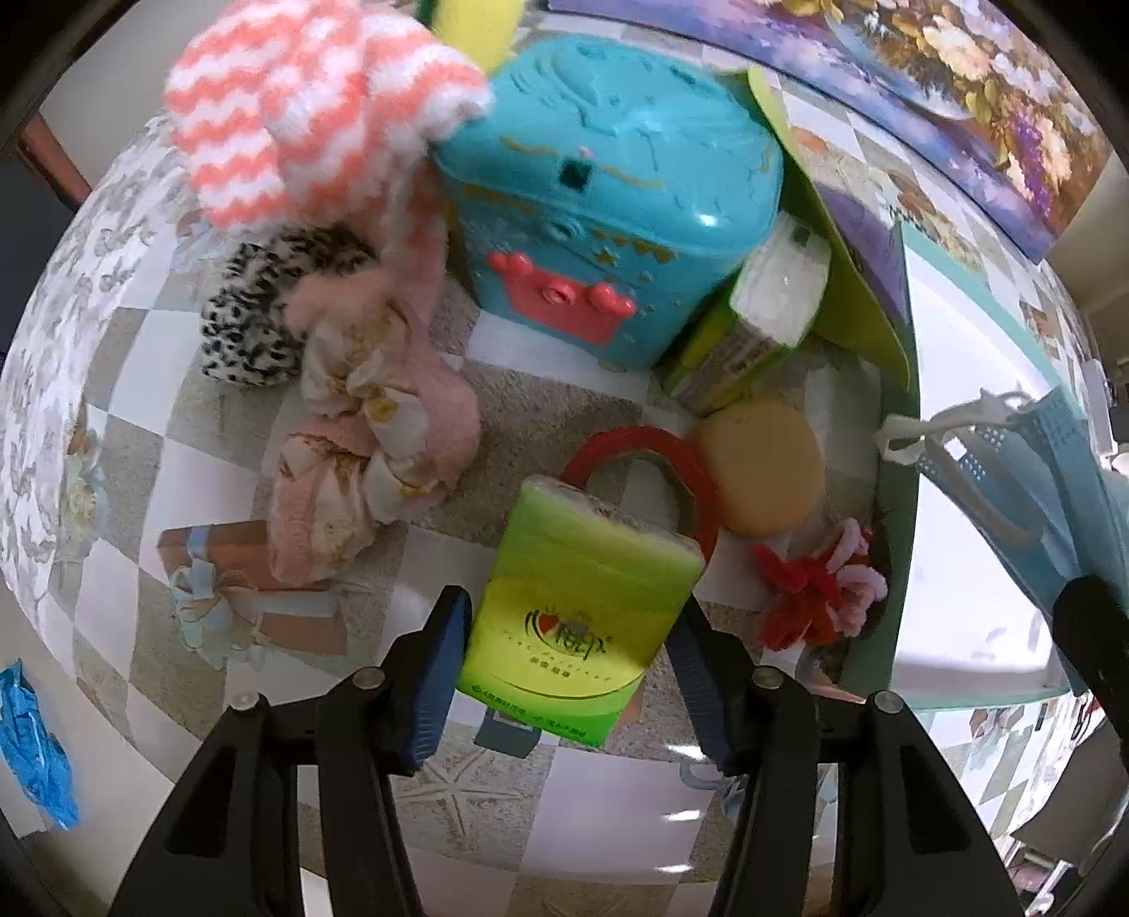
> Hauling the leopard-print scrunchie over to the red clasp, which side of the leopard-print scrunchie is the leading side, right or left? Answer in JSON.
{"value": "right"}
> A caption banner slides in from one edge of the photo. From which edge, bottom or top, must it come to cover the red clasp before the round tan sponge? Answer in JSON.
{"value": "top"}
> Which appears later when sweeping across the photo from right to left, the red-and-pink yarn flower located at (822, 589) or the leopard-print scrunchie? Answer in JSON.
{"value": "the leopard-print scrunchie"}
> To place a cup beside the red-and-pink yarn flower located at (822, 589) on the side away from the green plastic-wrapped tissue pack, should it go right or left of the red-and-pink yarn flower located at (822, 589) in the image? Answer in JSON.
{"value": "right"}
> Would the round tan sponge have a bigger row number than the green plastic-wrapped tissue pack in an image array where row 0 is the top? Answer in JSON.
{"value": "no"}
